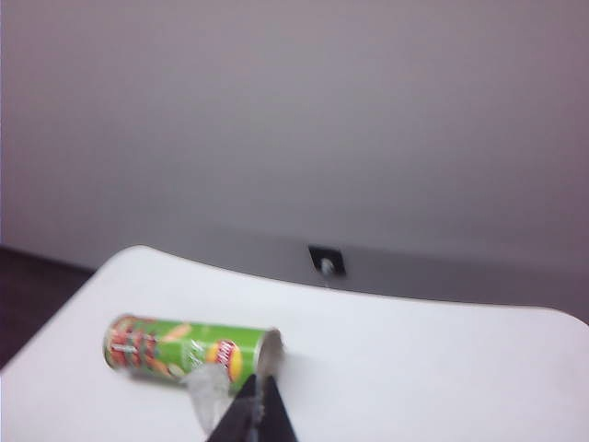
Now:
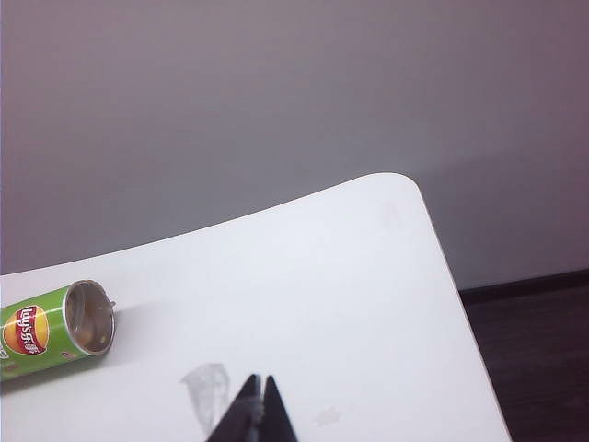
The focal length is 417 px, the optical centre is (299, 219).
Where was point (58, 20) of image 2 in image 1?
[289, 48]
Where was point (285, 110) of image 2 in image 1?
[471, 174]
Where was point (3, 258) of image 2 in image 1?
[179, 212]
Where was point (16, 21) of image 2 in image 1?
[253, 39]
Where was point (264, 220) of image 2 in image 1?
[430, 314]
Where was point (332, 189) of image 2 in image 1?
[509, 309]
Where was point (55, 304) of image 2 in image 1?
[250, 347]
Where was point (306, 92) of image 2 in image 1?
[500, 164]
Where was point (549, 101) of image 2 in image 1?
out of view
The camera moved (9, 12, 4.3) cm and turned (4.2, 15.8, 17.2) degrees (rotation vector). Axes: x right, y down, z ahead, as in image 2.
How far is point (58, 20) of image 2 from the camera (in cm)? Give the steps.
Match in image 1: (289, 48)
Lens distortion: small
Corrected for the turn = (289, 48) rotated by (-4.2, -15.8, -17.2) degrees = (125, 102)
Parallax in y = 102 - 20 = 82 px
Pixels from centre = 102 - 219 = -117 px
Depth = (focal length * move down - pixels from centre * move ahead) / parallax = (417 * 12 - (-117) * 4.3) / 82 = (5004 - (-503.1)) / 82 = 5507.1 / 82 = 67.2 cm
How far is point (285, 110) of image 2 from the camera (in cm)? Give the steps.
Match in image 1: (471, 174)
Lens distortion: small
Corrected for the turn = (471, 174) rotated by (-4.2, -15.8, -17.2) degrees = (333, 178)
Parallax in y = 178 - 110 = 68 px
Pixels from centre = 178 - 219 = -41 px
Depth = (focal length * move down - pixels from centre * move ahead) / parallax = (417 * 12 - (-41) * 4.3) / 68 = (5004 - (-176.3)) / 68 = 5180.3 / 68 = 76.2 cm
